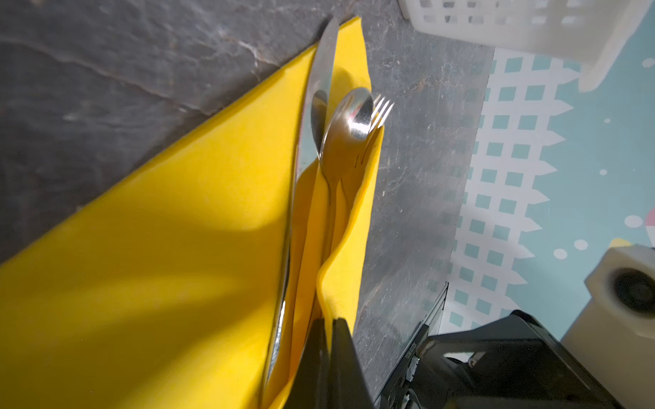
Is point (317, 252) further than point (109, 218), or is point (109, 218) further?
point (317, 252)

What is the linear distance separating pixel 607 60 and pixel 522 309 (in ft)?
2.043

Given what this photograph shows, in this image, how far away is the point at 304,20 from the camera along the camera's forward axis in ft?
0.321

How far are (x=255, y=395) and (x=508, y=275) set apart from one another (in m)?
0.644

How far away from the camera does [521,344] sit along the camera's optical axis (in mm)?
151

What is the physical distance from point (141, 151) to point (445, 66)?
296 mm

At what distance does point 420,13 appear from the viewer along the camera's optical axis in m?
0.147

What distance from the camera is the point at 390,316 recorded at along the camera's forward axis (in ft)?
0.918

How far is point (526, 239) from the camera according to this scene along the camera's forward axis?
21.19 inches

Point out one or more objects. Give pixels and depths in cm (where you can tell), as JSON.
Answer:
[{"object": "spoon", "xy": [353, 117], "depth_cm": 11.8}, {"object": "fork", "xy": [383, 106]}, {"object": "knife", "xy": [322, 65], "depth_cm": 10.8}]

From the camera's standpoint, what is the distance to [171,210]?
7.2 centimetres

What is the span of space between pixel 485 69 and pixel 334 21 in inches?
20.13

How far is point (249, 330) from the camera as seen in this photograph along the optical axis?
0.106m

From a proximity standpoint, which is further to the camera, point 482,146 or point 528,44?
point 482,146

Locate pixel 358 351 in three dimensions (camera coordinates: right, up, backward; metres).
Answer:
(0.029, -0.127, -0.223)

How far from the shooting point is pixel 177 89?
6.8 centimetres

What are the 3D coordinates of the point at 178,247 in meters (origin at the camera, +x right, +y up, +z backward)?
(-0.047, -0.013, -0.076)

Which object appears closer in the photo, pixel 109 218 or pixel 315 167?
pixel 109 218
